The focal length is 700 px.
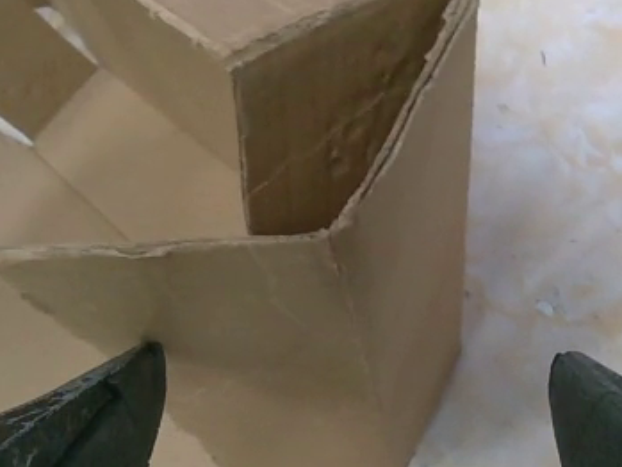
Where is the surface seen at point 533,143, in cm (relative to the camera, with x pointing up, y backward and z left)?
(4.0, -30.4, -9.8)

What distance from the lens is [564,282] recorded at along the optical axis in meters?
0.276

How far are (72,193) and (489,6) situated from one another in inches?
9.13

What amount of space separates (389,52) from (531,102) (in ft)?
0.658

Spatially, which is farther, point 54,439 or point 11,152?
point 11,152

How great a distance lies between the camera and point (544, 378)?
0.264 metres

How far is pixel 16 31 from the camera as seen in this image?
37.3cm

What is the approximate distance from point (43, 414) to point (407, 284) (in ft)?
0.288

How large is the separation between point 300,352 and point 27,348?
24.0 cm

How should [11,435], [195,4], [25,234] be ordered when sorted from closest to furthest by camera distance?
1. [11,435]
2. [195,4]
3. [25,234]

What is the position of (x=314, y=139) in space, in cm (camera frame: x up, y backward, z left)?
(1.7, -13.0, -0.1)

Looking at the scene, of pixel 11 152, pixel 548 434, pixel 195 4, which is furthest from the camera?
pixel 11 152

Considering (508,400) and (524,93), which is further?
(524,93)

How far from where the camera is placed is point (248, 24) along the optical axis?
0.369 ft

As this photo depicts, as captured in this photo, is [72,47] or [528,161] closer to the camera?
[528,161]

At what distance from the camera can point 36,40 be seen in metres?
0.380

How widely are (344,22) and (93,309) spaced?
3.11 inches

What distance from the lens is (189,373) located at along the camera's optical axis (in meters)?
0.174

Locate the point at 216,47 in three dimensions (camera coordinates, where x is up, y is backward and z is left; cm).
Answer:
(2.8, -10.8, 1.4)

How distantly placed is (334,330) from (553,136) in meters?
0.200

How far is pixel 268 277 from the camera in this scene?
0.415 feet

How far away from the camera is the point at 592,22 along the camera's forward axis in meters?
0.317

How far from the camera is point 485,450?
10.28 inches
